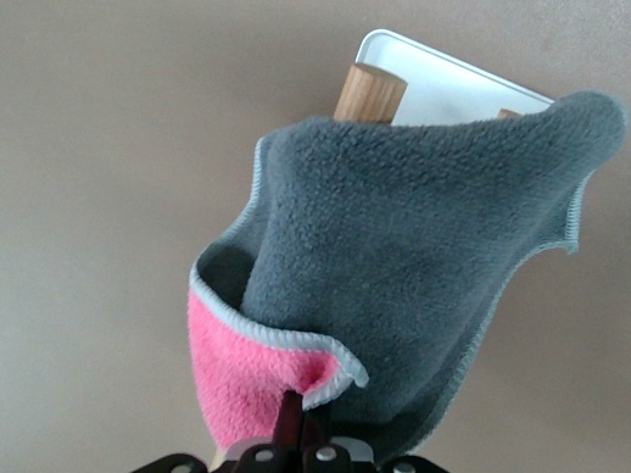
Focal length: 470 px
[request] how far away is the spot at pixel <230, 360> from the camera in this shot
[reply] Around 15.6 centimetres.
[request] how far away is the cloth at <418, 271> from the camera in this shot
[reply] Around 13.8 centimetres.
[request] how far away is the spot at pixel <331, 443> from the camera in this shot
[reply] Around 12.5 centimetres.
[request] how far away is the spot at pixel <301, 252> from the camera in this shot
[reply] Around 13.6 centimetres.
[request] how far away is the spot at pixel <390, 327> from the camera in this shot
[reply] Around 14.4 centimetres.
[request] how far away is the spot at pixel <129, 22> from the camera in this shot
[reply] Around 27.6 centimetres.
